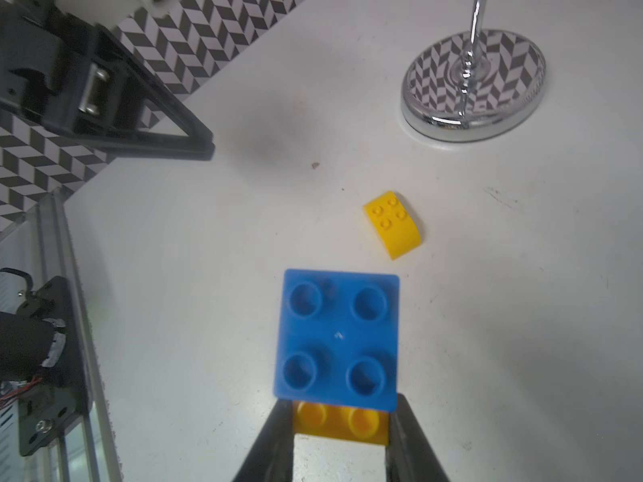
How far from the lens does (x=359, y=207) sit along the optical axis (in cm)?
27.4

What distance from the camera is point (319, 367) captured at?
2.64 inches

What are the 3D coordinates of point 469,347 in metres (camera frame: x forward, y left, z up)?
(0.197, -0.107, -0.072)

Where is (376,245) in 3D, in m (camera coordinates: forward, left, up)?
(0.251, -0.051, -0.004)

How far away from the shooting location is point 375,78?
351 millimetres

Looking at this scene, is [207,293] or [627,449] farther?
[207,293]

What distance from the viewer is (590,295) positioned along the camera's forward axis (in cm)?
19.2

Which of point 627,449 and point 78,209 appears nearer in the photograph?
point 627,449

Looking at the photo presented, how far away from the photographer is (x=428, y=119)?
11.18 inches

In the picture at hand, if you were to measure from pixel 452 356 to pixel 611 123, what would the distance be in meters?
0.24

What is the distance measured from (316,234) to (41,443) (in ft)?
1.07

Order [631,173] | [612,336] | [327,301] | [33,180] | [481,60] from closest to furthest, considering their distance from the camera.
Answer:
[327,301]
[612,336]
[631,173]
[481,60]
[33,180]

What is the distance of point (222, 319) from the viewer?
0.856ft

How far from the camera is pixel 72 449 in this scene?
24.5 cm

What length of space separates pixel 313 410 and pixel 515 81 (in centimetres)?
33.1

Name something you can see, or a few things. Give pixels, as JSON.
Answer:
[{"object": "yellow brick", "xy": [339, 421]}]

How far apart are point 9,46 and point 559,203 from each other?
1.254 ft

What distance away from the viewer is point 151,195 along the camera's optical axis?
0.37m
